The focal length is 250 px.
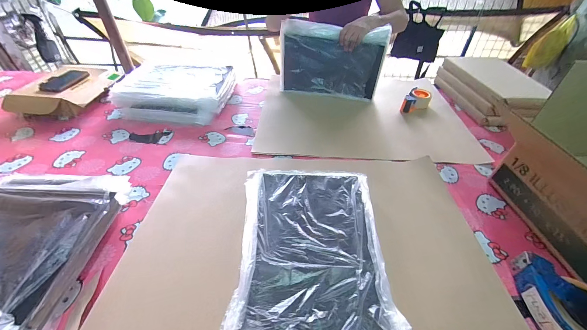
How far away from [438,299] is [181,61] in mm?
1945

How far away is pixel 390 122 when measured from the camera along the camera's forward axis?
38.65 inches

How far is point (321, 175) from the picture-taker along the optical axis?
0.674m

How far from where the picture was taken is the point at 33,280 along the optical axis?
1.358 feet

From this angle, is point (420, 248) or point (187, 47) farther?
point (187, 47)

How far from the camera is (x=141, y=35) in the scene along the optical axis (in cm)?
167.2

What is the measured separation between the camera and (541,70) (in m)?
1.907

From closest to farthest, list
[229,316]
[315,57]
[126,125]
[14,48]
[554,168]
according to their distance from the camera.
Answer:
1. [229,316]
2. [554,168]
3. [126,125]
4. [315,57]
5. [14,48]

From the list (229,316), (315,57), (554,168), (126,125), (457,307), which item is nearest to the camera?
(229,316)

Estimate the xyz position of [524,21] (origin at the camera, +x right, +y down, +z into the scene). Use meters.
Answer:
(1.576, -0.980, 1.716)

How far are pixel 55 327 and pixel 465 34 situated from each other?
2.365 meters

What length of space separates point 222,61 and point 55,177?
1367 mm

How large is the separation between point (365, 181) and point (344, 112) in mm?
457

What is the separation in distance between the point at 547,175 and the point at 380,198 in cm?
38.1

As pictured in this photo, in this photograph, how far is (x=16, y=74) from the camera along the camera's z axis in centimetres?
116.7

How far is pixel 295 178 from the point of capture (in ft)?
2.182

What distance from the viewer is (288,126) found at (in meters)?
0.932

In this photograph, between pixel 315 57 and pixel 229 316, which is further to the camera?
pixel 315 57

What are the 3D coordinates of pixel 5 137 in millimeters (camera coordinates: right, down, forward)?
(-950, -89, 829)

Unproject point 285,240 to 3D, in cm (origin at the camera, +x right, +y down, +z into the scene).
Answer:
(-1.7, 16.0, 53.0)

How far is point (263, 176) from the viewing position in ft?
2.178

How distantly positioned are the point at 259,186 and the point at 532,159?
0.690 m

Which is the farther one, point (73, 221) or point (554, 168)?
point (554, 168)
